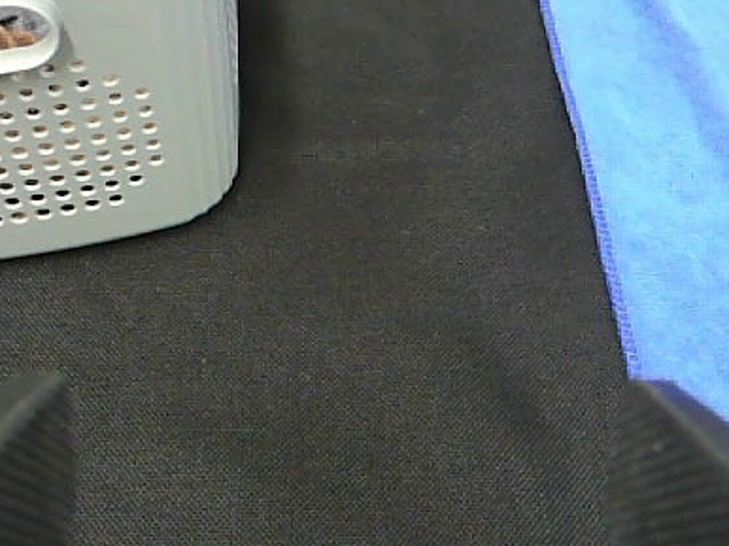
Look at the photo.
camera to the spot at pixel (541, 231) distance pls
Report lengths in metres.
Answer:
0.451
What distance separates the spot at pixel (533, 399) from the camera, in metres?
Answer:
0.399
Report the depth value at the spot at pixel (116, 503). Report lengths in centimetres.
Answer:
36.9
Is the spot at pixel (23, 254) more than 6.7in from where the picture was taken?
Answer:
Yes
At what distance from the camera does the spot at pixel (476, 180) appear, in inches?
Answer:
18.5
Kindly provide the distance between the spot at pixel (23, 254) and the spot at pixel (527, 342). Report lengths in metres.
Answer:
0.230
